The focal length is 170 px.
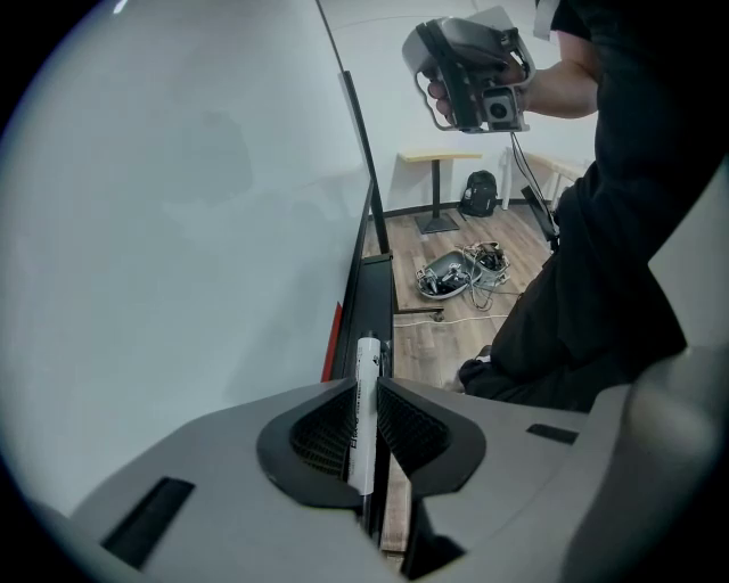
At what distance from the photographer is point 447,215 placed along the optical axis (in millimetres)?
1550

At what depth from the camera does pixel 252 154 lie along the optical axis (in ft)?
0.24

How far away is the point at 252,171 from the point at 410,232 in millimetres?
1562

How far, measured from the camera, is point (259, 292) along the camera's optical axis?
0.266ft

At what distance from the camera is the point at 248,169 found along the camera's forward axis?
0.07 m

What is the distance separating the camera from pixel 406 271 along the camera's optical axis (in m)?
1.19

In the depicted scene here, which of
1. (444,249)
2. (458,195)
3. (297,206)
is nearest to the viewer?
(297,206)

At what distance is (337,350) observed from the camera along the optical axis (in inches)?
5.94

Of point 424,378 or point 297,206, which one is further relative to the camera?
point 424,378

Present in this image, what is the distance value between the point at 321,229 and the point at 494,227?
72.22 inches

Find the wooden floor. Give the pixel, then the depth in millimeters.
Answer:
[457, 341], 810 millimeters

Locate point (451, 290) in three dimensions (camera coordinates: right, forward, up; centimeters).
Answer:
(50.3, 94.3, 1.4)

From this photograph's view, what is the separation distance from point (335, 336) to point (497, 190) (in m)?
2.08

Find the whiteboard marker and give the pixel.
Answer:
(366,416)

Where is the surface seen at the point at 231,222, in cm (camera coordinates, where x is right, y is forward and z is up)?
(-6.2, 6.6, 3.3)

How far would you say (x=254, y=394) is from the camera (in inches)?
2.60

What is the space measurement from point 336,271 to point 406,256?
3.929 feet

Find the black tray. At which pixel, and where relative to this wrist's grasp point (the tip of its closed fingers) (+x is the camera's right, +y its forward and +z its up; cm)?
(373,289), offset (0.1, 7.9, 5.7)

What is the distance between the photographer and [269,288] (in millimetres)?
88

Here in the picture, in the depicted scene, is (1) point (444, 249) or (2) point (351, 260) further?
(1) point (444, 249)
